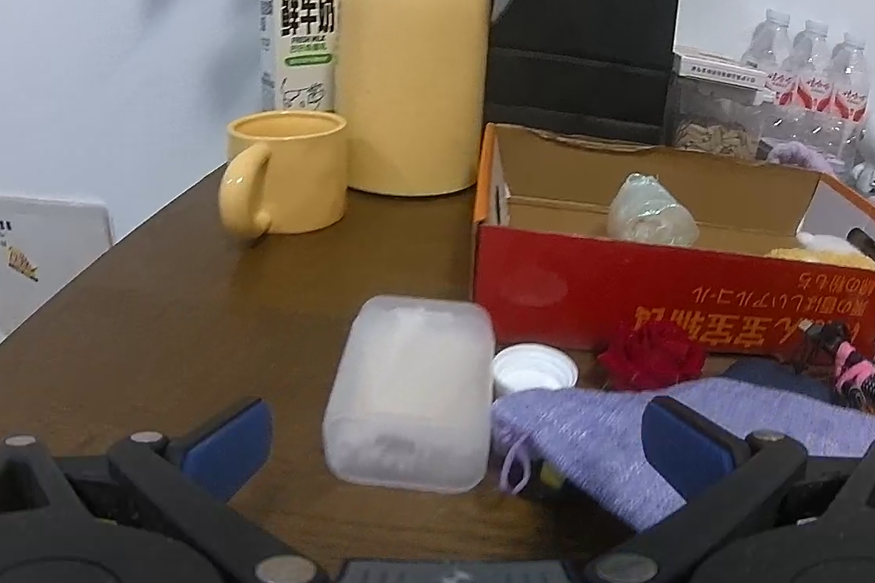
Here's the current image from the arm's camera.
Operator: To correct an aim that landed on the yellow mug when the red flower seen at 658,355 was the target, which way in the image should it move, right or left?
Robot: right
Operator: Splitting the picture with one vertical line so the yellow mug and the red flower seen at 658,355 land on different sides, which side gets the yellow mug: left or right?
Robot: left
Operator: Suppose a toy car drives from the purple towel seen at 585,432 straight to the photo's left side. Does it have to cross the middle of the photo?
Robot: yes
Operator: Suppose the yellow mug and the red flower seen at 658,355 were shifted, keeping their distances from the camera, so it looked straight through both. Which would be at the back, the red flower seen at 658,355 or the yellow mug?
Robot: the yellow mug
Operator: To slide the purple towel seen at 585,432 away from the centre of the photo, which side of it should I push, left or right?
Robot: left
